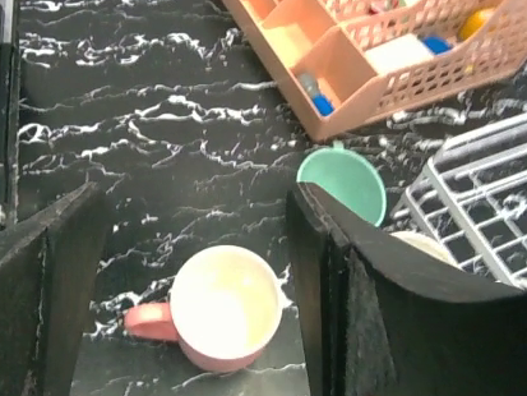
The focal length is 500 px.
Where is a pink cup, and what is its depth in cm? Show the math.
Pixel: (221, 314)
Endpoints: (180, 345), (270, 268)
Size in the image = √((270 - 180)² + (345 - 268)²) = 118 px
Actual size ≈ 8.6 cm
Depth = focal length · actual size / size in the image = 500 · 8.6 / 118 = 36.4 cm
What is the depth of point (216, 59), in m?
0.649
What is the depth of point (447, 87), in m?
0.621
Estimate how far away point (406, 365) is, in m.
0.067
